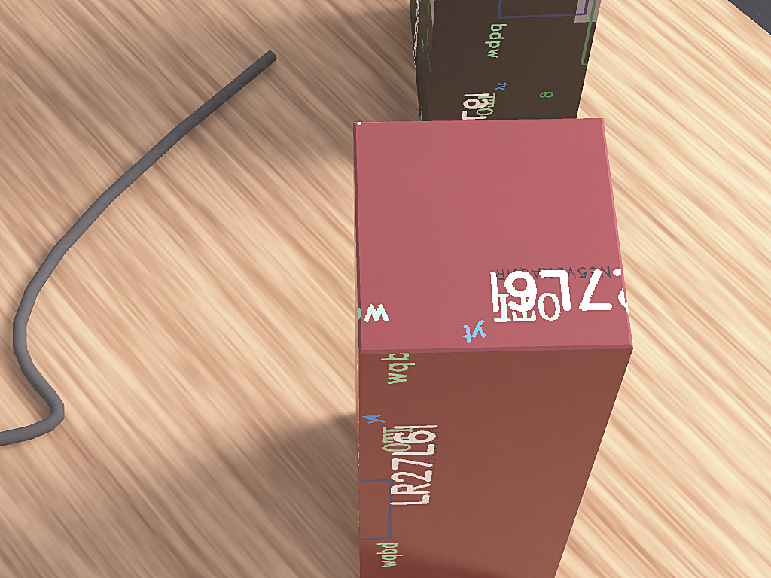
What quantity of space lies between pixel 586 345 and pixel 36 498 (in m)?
0.26

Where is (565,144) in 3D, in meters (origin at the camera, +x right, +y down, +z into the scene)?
(0.050, -0.040, 0.406)

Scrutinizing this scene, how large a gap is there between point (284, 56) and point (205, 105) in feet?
0.15

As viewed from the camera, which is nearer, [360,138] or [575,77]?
[360,138]

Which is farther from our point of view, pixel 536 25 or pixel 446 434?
pixel 536 25

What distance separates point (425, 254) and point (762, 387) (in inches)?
9.55

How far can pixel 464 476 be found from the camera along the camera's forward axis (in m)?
0.45

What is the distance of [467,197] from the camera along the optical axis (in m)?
0.40

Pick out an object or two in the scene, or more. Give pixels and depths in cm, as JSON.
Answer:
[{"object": "box", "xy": [482, 340], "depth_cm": 37.5}]

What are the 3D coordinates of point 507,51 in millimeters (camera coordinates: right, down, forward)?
(47, -92, 568)

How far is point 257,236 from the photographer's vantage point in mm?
613

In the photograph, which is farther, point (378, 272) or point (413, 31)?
point (413, 31)

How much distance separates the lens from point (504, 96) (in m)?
0.59

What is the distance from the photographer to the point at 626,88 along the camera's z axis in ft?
2.15

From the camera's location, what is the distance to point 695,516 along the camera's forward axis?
55.4cm

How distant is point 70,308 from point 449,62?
0.18m

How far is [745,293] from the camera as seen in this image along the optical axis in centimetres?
60.3

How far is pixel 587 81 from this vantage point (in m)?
0.66
